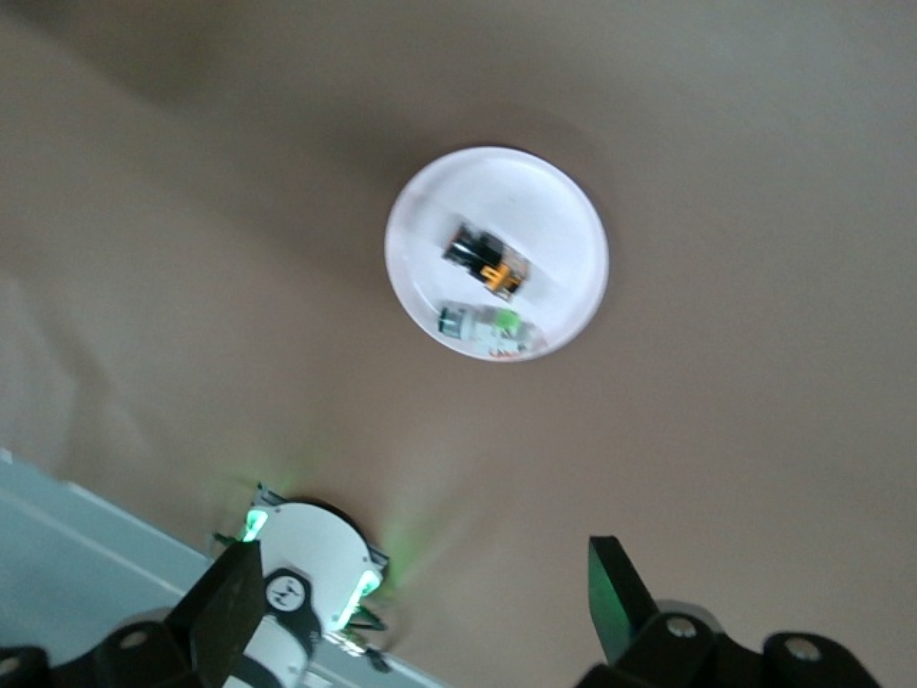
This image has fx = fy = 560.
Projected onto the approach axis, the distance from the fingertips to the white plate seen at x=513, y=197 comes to 297 mm.
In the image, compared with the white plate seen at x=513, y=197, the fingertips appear lower.
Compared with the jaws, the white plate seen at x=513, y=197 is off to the right.
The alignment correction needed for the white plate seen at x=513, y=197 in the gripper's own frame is 55 mm to the right and 145 mm up.
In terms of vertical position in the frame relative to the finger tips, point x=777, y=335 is further up.
